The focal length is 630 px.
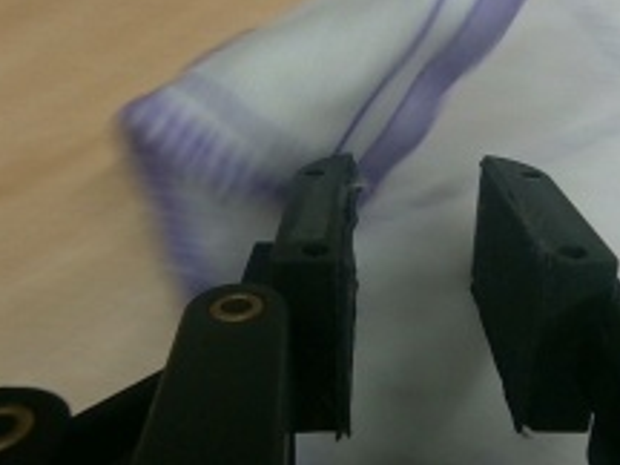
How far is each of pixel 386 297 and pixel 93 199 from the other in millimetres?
62

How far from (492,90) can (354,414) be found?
0.069 meters

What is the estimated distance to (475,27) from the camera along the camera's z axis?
0.429 ft

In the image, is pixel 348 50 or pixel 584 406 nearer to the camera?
pixel 584 406

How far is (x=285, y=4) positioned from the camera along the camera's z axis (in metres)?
0.140

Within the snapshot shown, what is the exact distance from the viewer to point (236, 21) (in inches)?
5.50

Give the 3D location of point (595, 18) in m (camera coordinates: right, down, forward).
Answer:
(0.062, -0.046, 0.128)

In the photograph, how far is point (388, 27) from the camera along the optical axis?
131 mm

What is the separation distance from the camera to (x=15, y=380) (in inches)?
4.63

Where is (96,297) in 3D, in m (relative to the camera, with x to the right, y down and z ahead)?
(-0.040, 0.012, 0.121)

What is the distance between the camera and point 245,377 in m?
0.062

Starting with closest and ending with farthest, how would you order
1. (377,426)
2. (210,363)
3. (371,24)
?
(210,363) → (377,426) → (371,24)

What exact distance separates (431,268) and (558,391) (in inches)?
1.65

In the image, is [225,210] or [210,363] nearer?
[210,363]

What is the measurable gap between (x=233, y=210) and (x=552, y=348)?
0.188ft

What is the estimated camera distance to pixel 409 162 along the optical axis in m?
0.122

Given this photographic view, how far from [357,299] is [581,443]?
0.144 ft

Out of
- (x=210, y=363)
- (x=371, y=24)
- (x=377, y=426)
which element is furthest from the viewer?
(x=371, y=24)

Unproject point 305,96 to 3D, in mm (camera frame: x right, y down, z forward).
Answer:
(-1, -25, 115)

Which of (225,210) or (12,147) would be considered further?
(12,147)

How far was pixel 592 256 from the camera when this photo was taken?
0.070 metres

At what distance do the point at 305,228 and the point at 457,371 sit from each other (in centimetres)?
4.4

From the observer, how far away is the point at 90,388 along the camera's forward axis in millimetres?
115
